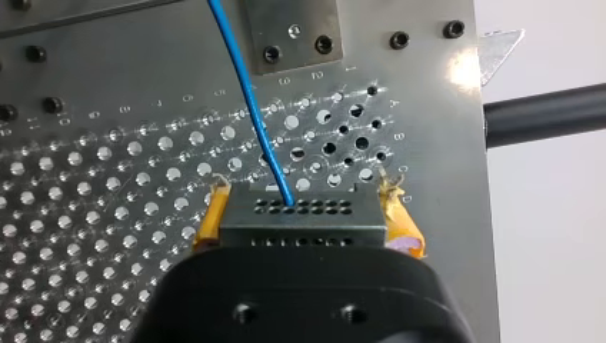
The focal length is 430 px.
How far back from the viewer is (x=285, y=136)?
28.8 centimetres

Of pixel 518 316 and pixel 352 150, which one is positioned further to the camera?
pixel 518 316

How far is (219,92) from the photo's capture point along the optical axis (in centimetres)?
28.2

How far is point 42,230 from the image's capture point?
0.29 m

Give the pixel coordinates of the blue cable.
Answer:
(252,100)

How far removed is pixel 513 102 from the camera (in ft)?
1.00

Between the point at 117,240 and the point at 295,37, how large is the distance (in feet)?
0.60

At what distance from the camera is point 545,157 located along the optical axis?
318 millimetres

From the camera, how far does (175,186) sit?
0.29 metres

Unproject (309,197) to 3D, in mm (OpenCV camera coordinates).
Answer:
(1, 4, 120)

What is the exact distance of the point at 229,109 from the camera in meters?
0.28

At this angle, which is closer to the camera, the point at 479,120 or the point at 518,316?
the point at 479,120

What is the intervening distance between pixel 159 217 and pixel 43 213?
0.07 meters

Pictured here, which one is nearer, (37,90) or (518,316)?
(37,90)

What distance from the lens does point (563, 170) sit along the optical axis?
32.0 cm

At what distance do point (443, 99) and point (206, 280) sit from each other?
23.5 cm

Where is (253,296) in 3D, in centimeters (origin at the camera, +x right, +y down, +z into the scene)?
(-0.9, 2.0, 7.7)

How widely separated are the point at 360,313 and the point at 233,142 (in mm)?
225
